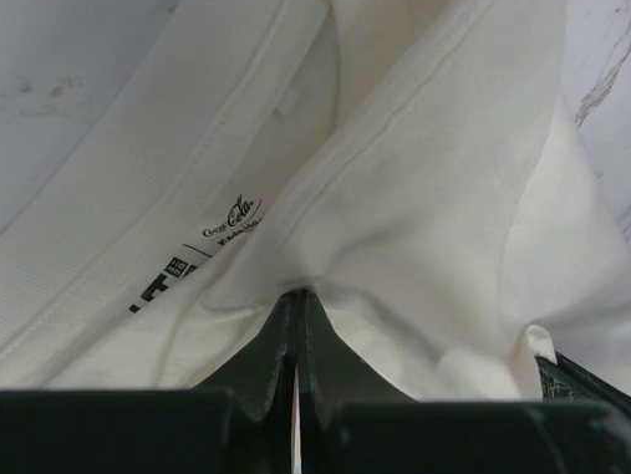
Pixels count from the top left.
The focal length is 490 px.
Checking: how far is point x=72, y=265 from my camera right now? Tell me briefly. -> The camera sees point x=72, y=265 at a depth of 11.2 centimeters.
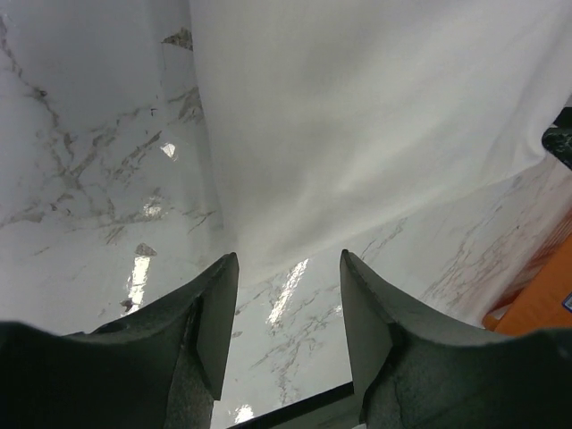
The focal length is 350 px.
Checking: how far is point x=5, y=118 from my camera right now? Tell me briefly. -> The camera sees point x=5, y=118 at a depth of 10.7 centimeters.
